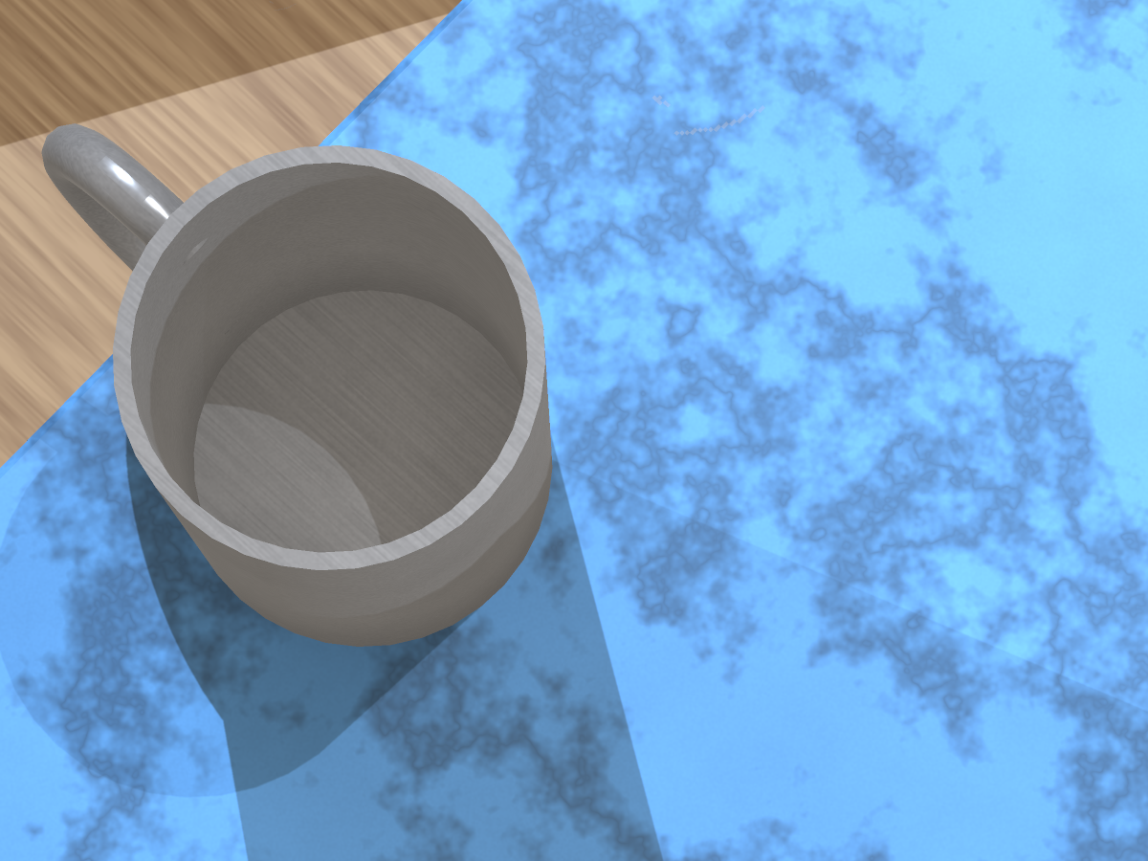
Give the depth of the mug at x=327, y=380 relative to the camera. 30.0 inches
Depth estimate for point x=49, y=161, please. 27.3 inches
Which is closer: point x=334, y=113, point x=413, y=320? point x=413, y=320
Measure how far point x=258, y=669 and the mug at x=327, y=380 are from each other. 2.3 inches
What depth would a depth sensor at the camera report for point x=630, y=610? 29.8 inches
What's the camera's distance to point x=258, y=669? 29.8 inches
